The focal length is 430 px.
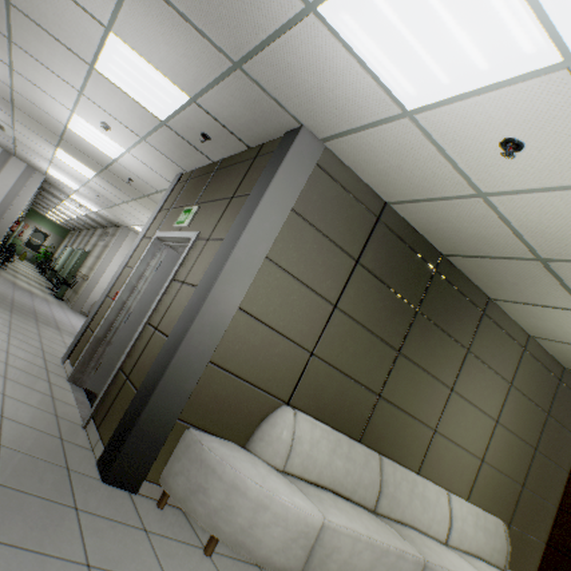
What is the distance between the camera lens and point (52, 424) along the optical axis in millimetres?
3554

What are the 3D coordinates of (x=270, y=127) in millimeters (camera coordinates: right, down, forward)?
(-154, -1529, 4025)

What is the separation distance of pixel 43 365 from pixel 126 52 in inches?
150

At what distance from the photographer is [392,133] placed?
3333mm

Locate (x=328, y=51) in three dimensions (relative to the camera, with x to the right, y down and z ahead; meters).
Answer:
(0.28, -1.58, 2.81)

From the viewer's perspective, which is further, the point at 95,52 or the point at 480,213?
the point at 95,52

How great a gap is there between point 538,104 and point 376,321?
2.45m

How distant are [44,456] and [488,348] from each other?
4.89 metres

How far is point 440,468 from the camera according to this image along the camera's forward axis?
17.2ft

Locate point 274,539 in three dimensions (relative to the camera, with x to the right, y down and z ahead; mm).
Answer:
(-94, 1679, 3013)

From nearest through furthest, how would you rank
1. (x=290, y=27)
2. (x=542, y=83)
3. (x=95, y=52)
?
(x=542, y=83) → (x=290, y=27) → (x=95, y=52)

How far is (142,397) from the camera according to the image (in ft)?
10.9

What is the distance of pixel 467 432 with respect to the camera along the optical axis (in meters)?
5.47

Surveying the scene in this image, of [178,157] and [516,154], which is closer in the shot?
[516,154]

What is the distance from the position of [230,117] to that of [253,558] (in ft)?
12.2

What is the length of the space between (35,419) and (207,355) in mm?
1557

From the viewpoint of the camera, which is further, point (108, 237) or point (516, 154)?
point (108, 237)

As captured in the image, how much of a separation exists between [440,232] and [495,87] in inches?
79.2

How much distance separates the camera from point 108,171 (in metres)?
8.43

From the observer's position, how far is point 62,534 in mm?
2254

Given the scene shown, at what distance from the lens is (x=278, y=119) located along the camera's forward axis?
3838 mm

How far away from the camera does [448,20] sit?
2.27 m

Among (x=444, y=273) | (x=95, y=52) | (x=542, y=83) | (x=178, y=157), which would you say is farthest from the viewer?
(x=178, y=157)
